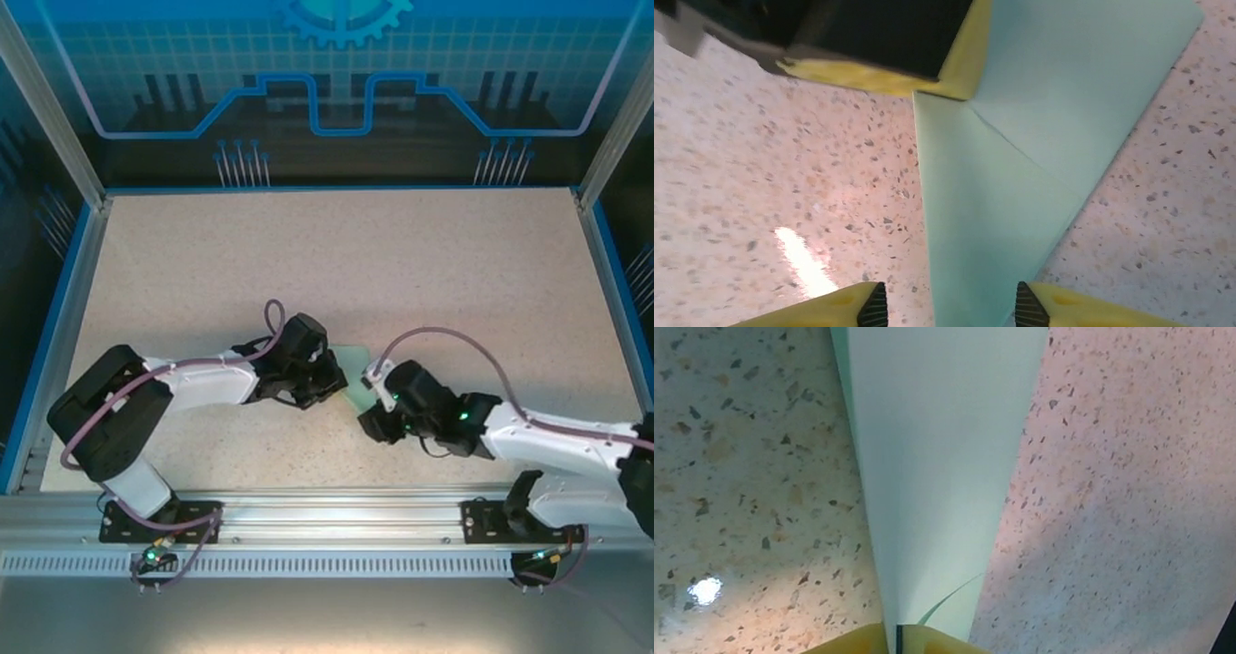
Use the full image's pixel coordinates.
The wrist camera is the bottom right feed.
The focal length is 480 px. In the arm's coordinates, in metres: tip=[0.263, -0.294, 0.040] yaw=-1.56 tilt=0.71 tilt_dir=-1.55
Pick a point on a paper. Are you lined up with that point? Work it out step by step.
Paper: pixel (941, 363)
Spot straight below the gripper: (815, 575)
Offset right in the image ≈ 0.039 m
Offset up in the image ≈ 0.045 m
Image right, in the arm's axes = (cos(yaw), sin(yaw)) = (cos(-1.56), sin(-1.56)) = (0.011, -1.000)
Image up, in the arm's axes = (-sin(yaw), cos(yaw)) = (1.000, 0.011)
Move = offset right × image right + offset up × image up = 0.039 × (0.011, -1.000) + 0.045 × (1.000, 0.011) = (0.045, -0.039) m
Goal = tip + move = (0.263, -0.294) + (0.045, -0.039) = (0.308, -0.333) m
Length of the move = √(0.045² + (-0.039)²) = 0.060 m
Lined up (within 0.02 m)? 0.060 ≥ 0.02, so no
